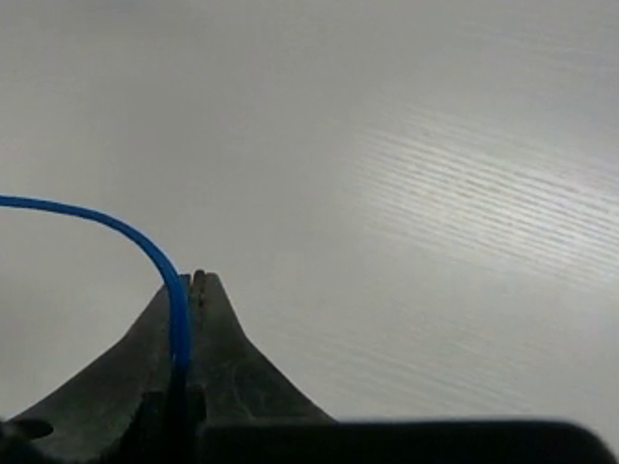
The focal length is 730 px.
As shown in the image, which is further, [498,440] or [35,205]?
[35,205]

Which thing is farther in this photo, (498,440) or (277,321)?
(277,321)

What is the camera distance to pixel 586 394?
1.162 ft

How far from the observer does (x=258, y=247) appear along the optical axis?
0.37 m

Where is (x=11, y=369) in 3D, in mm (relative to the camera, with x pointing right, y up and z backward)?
(-153, -71, -363)

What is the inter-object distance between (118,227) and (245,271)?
0.07 m

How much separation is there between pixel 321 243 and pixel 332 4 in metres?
0.13

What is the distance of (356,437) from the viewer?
3.4 centimetres

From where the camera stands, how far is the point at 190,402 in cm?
8.4

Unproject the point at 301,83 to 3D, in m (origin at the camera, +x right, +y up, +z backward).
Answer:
(-0.005, 0.078, -0.382)

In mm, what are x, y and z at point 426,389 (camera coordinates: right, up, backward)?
(54, -74, -357)

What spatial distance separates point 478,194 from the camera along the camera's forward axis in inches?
14.57

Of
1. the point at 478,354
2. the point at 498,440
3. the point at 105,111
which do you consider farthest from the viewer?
the point at 105,111

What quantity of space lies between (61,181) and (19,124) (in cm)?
4.2

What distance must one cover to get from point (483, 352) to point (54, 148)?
24.3 cm

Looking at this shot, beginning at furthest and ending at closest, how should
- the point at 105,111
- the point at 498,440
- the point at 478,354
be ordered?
1. the point at 105,111
2. the point at 478,354
3. the point at 498,440

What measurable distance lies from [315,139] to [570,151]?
0.12 metres

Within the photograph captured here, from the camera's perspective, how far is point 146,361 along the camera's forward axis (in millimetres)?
97

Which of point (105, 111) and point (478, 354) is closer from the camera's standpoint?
point (478, 354)

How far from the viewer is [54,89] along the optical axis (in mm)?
386

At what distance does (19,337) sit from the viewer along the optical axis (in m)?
0.37

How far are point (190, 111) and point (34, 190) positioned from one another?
0.10 metres

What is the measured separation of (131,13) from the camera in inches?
15.42
